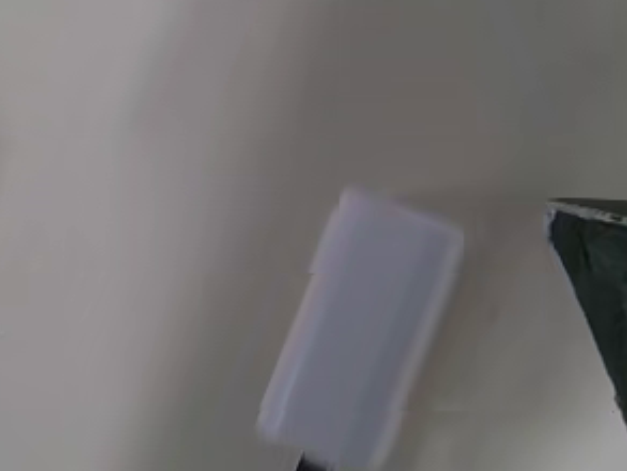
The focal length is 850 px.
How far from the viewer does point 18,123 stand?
0.199m

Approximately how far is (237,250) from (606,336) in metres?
0.101

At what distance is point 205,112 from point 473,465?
0.093 m

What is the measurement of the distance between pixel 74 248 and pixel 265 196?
0.048m

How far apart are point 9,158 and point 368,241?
0.095 m

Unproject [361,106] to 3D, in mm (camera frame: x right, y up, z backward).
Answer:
(10, 27, -181)

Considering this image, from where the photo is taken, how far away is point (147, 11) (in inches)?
7.56

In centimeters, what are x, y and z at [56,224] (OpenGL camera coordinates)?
(-6.1, 0.3, -19.7)

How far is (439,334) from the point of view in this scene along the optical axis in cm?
17.4

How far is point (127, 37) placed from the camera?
193 millimetres

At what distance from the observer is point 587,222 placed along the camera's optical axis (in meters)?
0.101

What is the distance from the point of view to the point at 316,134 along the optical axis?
18.3 centimetres

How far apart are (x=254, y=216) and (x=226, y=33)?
41mm

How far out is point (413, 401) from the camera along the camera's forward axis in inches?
6.86

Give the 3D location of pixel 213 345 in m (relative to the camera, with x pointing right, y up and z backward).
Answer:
(-0.022, -0.024, -0.186)

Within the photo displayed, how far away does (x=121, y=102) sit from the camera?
0.193 meters

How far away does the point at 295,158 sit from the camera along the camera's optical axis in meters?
0.184
